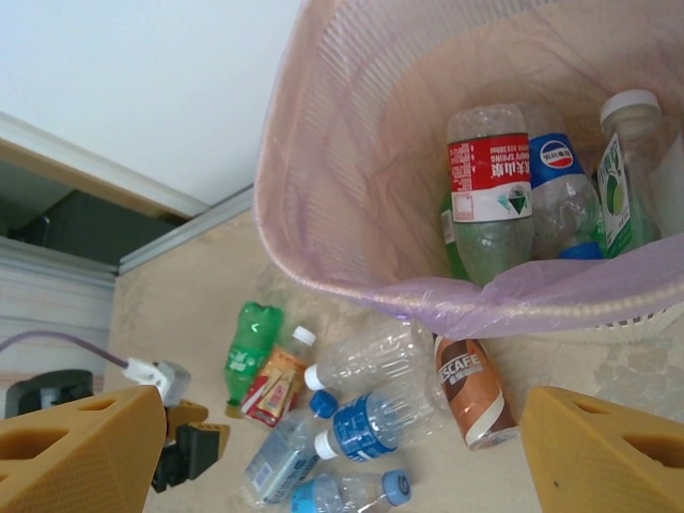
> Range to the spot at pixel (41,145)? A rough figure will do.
27 inches
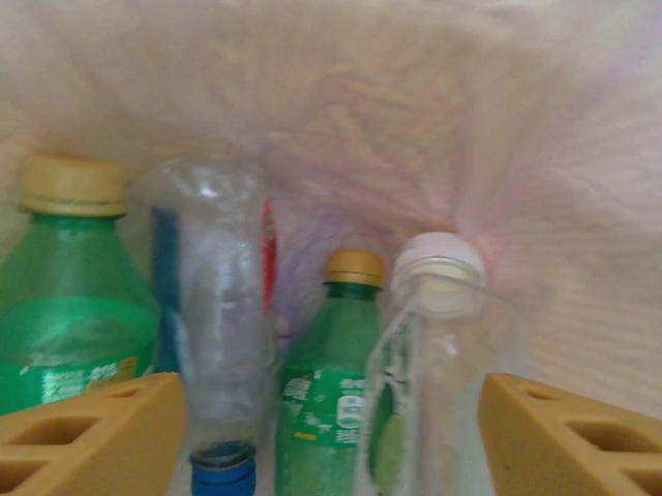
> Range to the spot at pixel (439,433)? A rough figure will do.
5 inches
